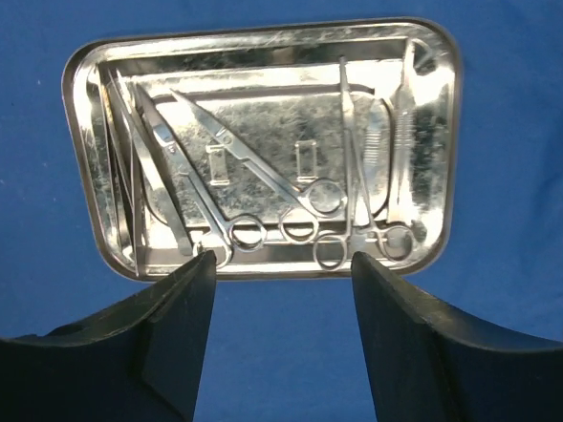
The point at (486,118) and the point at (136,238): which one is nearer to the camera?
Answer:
The point at (486,118)
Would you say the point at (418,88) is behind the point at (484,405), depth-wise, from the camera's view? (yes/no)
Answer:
Yes
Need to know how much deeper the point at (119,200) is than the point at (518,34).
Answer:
0.044 m
